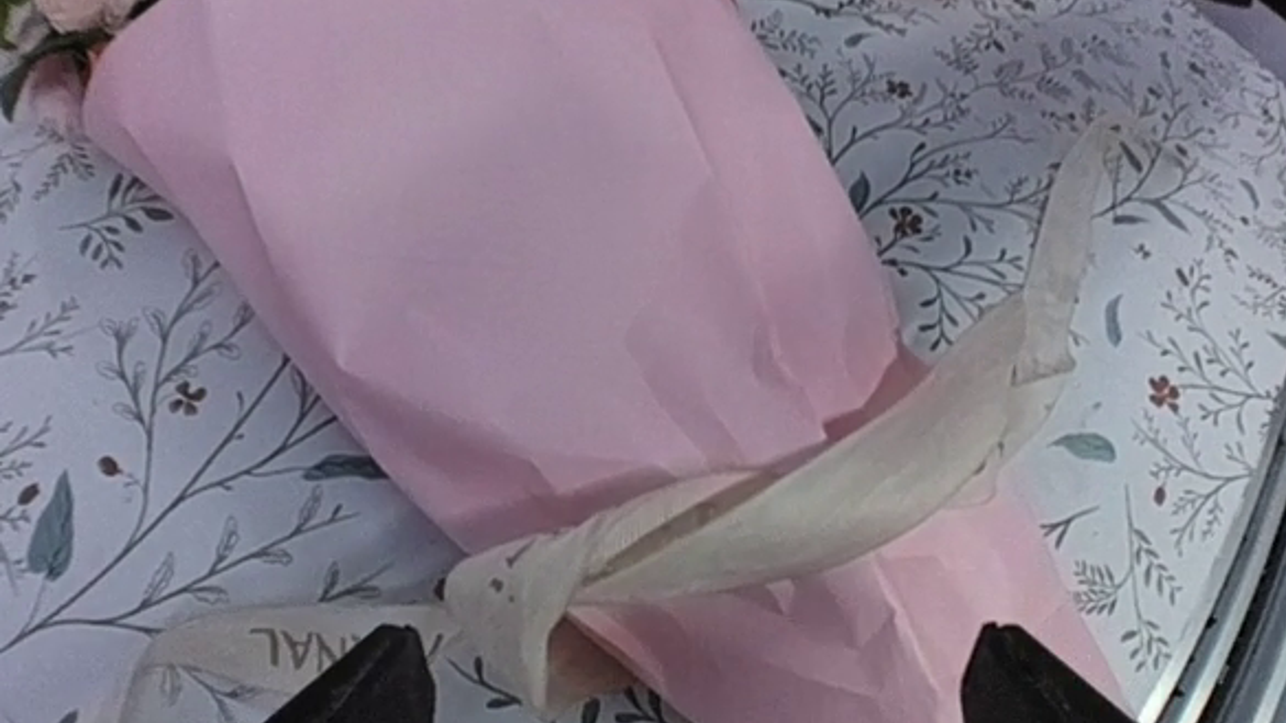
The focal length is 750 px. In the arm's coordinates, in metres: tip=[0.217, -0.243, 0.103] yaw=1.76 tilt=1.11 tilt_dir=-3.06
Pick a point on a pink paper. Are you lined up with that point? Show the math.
Pink paper: pixel (491, 150)
Spot straight below the gripper: (620, 721)
Error right in the image ≈ -0.046 m
Error up in the image ≈ 0.114 m
Image right, in the arm's axes = (cos(yaw), sin(yaw)) = (cos(1.76), sin(1.76)) = (-0.188, 0.982)
Image up, in the arm's axes = (-sin(yaw), cos(yaw)) = (-0.982, -0.188)
Move = error right × image right + error up × image up = -0.046 × (-0.188, 0.982) + 0.114 × (-0.982, -0.188) = (-0.103, -0.067) m
New position = tip + move = (0.217, -0.243) + (-0.103, -0.067) = (0.114, -0.310) m
Distance to move = √((-0.103)² + (-0.067)²) = 0.123 m
Lined up (within 0.02 m)? 0.123 ≥ 0.02, so no
